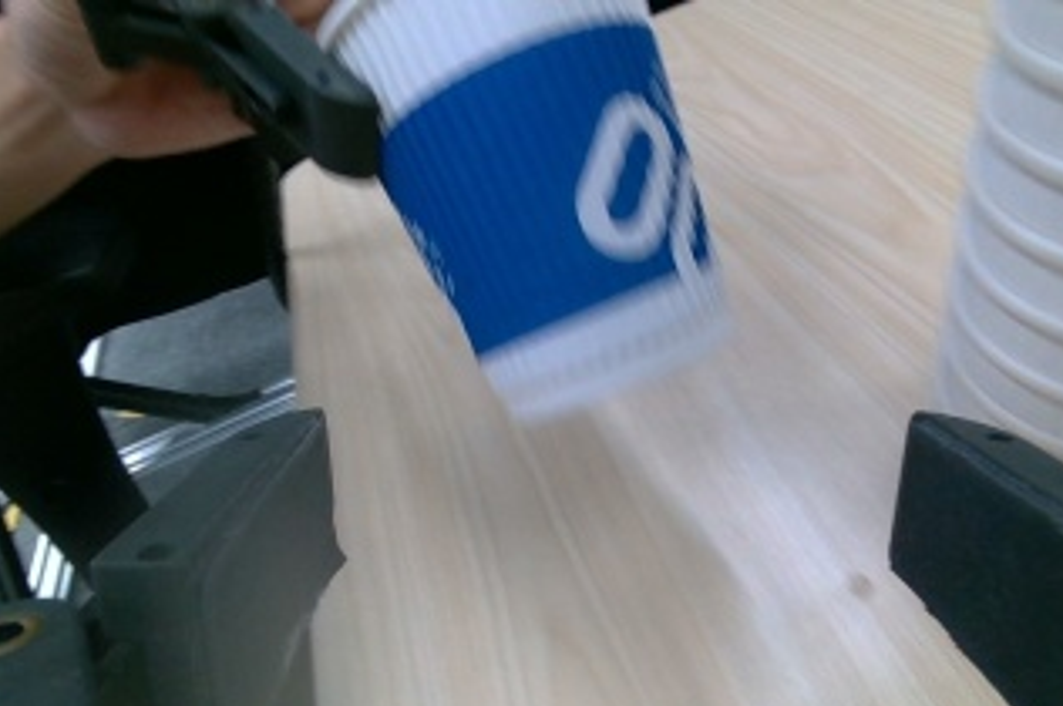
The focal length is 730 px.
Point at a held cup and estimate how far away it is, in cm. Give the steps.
Pixel: (550, 186)
Edges: (409, 228), (674, 113)
Size in pixels = √((674 - 409)² + (228 - 113)²) = 289 px
Real size ≈ 6.1 cm
Distance from the camera = focal length · real size / size in pixels = 730 · 6.1 / 289 = 15.4 cm
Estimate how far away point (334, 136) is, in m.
0.149
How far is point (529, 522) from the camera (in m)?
0.232
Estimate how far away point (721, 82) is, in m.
0.397
